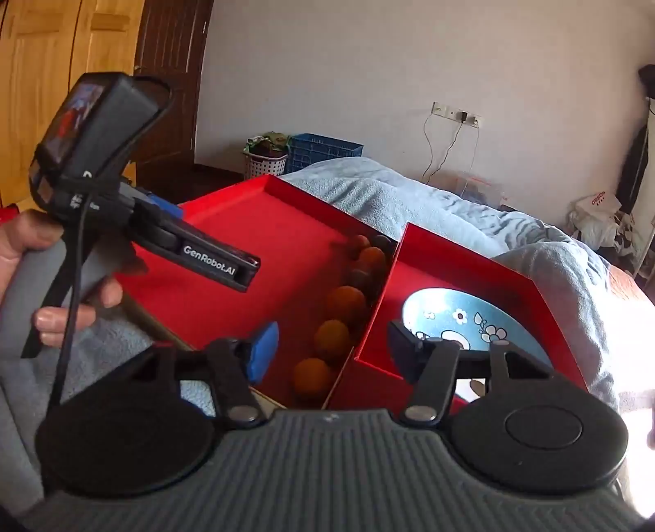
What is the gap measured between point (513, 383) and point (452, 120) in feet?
6.925

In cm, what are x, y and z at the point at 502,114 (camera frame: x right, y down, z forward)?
(119.3, -98.0, 171.7)

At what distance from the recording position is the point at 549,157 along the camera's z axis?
69.55 inches

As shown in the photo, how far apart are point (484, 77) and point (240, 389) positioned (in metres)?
2.237

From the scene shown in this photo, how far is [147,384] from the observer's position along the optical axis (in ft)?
0.194

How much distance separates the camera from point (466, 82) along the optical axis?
1.671 metres

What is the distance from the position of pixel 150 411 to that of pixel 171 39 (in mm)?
2744

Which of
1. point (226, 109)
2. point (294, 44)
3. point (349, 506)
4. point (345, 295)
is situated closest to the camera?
point (349, 506)

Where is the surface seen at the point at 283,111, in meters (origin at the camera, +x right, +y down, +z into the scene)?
(-0.365, -1.091, 2.111)

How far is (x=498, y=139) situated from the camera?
1.829 m

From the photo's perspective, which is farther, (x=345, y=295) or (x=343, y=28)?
(x=343, y=28)

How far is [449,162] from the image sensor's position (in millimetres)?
1985

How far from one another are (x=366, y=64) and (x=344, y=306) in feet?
6.710

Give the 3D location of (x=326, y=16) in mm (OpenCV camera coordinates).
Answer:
(-40, -1636, 1611)

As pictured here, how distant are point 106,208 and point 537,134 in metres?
2.414

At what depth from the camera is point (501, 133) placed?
1797 mm

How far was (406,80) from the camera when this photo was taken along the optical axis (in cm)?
177.9

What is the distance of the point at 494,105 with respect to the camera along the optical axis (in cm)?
170.2

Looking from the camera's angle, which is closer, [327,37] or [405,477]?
[405,477]

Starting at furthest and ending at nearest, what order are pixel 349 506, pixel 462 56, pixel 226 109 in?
pixel 226 109, pixel 462 56, pixel 349 506

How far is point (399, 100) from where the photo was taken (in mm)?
1878

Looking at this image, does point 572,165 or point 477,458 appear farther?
point 572,165

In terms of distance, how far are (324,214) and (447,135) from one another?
1.846 meters
